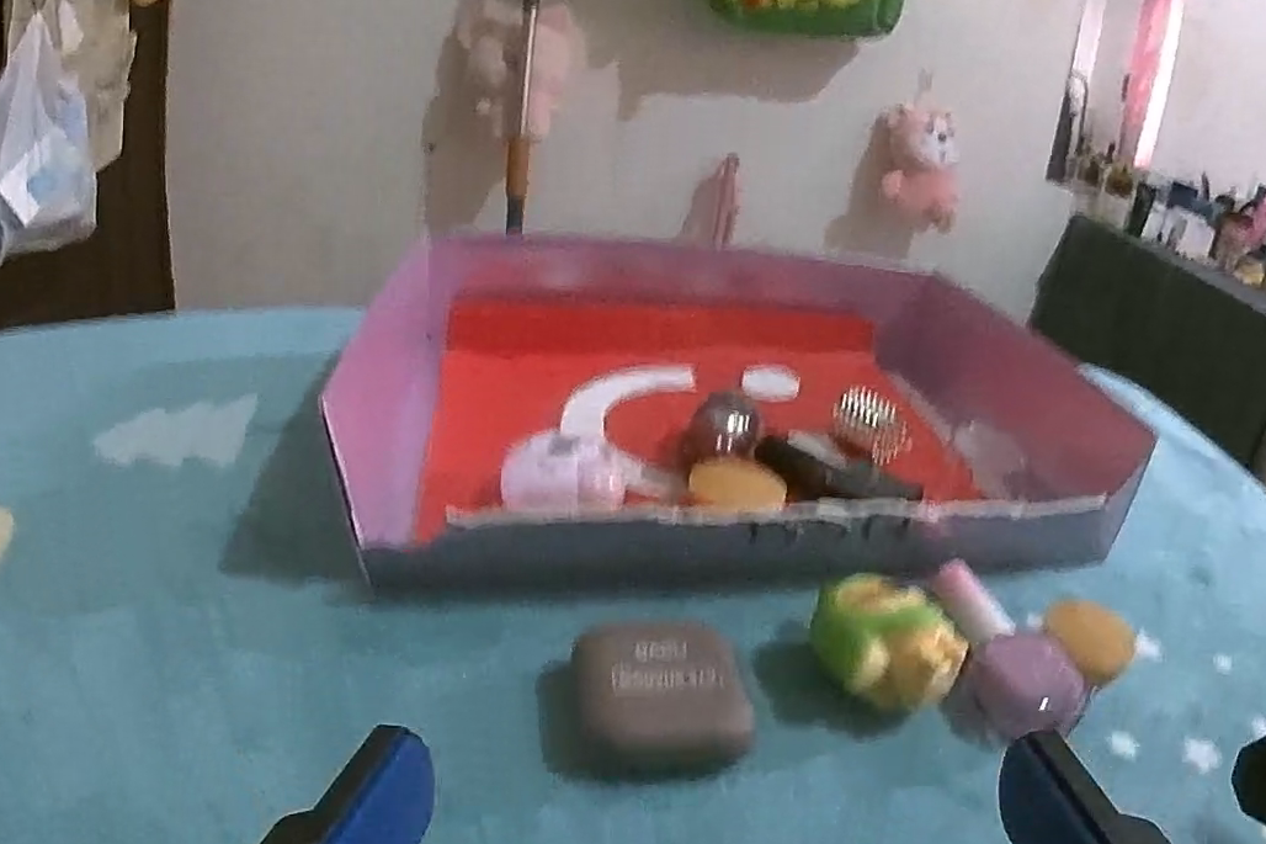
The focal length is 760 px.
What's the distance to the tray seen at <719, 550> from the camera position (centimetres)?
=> Close to 25 centimetres.
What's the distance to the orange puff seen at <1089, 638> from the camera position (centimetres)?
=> Close to 25 centimetres.
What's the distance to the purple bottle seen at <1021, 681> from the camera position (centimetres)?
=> Close to 22 centimetres.
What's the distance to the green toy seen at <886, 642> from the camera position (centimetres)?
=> Close to 21 centimetres.
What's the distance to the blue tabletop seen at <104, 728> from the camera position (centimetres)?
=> Close to 17 centimetres.
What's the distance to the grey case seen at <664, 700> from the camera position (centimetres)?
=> Close to 20 centimetres.
